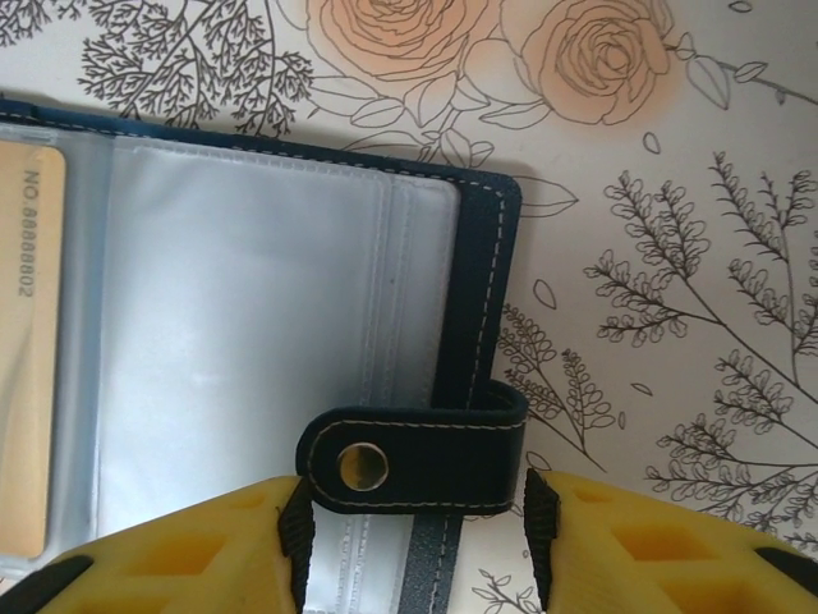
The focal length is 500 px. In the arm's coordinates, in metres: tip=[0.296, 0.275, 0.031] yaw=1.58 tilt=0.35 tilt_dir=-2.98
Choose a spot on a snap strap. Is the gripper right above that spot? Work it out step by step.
Snap strap: at (367, 459)
Where the gripper would land: (419, 496)
Offset right in the image ≈ -0.009 m
Offset up in the image ≈ 0.008 m
Image right, in the arm's axes = (cos(yaw), sin(yaw)) = (cos(1.58), sin(1.58)) = (-0.009, 1.000)
Image up, in the arm's axes = (-sin(yaw), cos(yaw)) = (-1.000, -0.009)
Move = offset right × image right + offset up × image up = -0.009 × (-0.009, 1.000) + 0.008 × (-1.000, -0.009) = (-0.008, -0.009) m
Target = tip + move = (0.296, 0.275) + (-0.008, -0.009) = (0.288, 0.266) m
Length of the move = √((-0.008)² + (-0.009)²) = 0.012 m
Lined up (within 0.02 m)? 0.012 < 0.02, so yes
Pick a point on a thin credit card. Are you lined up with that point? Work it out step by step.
Thin credit card: at (32, 169)
Where the gripper would land: (419, 496)
Offset right in the image ≈ -0.074 m
Offset up in the image ≈ 0.063 m
Image right, in the arm's axes = (cos(yaw), sin(yaw)) = (cos(1.58), sin(1.58)) = (-0.009, 1.000)
Image up, in the arm's axes = (-sin(yaw), cos(yaw)) = (-1.000, -0.009)
Move = offset right × image right + offset up × image up = -0.074 × (-0.009, 1.000) + 0.063 × (-1.000, -0.009) = (-0.062, -0.075) m
Target = tip + move = (0.296, 0.275) + (-0.062, -0.075) = (0.234, 0.200) m
Length of the move = √((-0.062)² + (-0.075)²) = 0.097 m
Lined up (within 0.02 m)? 0.097 ≥ 0.02, so no
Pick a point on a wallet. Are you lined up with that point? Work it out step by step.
Wallet: at (276, 307)
Where the gripper would land: (419, 496)
Offset right in the image ≈ -0.029 m
Offset up in the image ≈ 0.035 m
Image right, in the arm's axes = (cos(yaw), sin(yaw)) = (cos(1.58), sin(1.58)) = (-0.009, 1.000)
Image up, in the arm's axes = (-sin(yaw), cos(yaw)) = (-1.000, -0.009)
Move = offset right × image right + offset up × image up = -0.029 × (-0.009, 1.000) + 0.035 × (-1.000, -0.009) = (-0.035, -0.029) m
Target = tip + move = (0.296, 0.275) + (-0.035, -0.029) = (0.261, 0.246) m
Length of the move = √((-0.035)² + (-0.029)²) = 0.045 m
Lined up (within 0.02 m)? 0.045 ≥ 0.02, so no
